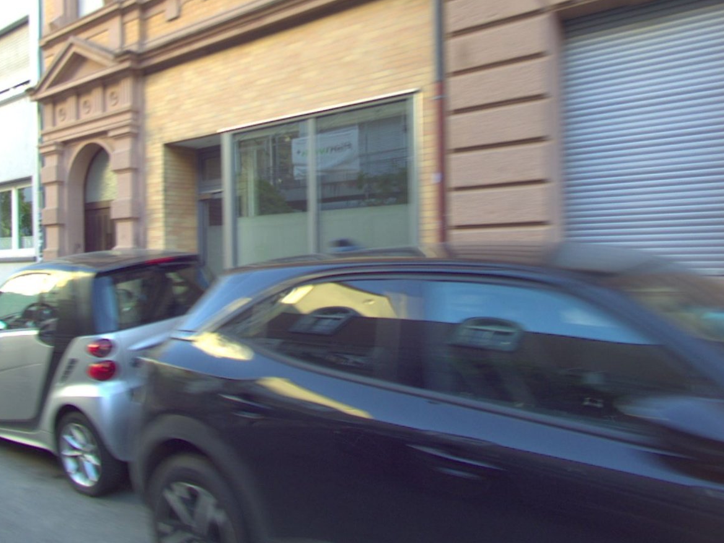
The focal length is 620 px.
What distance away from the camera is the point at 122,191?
8.40m

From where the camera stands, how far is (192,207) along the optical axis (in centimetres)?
849

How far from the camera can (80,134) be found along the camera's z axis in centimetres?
895

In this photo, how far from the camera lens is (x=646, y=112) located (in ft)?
16.6

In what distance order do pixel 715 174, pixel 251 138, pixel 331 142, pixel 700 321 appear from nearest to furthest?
pixel 700 321 → pixel 715 174 → pixel 251 138 → pixel 331 142

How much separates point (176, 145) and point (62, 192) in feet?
8.37

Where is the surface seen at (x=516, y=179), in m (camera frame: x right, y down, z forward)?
(1.24, -0.74, 5.33)

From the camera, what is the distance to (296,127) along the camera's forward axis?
288 inches

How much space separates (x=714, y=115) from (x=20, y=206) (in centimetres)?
1080

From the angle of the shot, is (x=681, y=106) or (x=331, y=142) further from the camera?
(x=331, y=142)

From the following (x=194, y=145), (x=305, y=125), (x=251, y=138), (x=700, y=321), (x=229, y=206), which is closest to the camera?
(x=700, y=321)

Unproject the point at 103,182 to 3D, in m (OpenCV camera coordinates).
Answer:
(-4.31, -1.44, 9.80)

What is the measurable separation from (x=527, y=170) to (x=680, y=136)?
1.07 m

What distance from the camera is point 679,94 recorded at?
4977 mm

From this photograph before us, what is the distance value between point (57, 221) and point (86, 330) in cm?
490

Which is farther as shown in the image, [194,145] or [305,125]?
[194,145]

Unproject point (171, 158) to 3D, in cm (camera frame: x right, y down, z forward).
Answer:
(-262, -152, 818)

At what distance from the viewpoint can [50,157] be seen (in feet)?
31.0

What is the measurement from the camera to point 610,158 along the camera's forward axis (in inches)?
206

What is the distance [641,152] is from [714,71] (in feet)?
2.28

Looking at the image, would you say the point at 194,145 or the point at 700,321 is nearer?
the point at 700,321

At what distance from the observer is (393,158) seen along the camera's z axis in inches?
501

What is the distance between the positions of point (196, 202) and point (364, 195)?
514cm
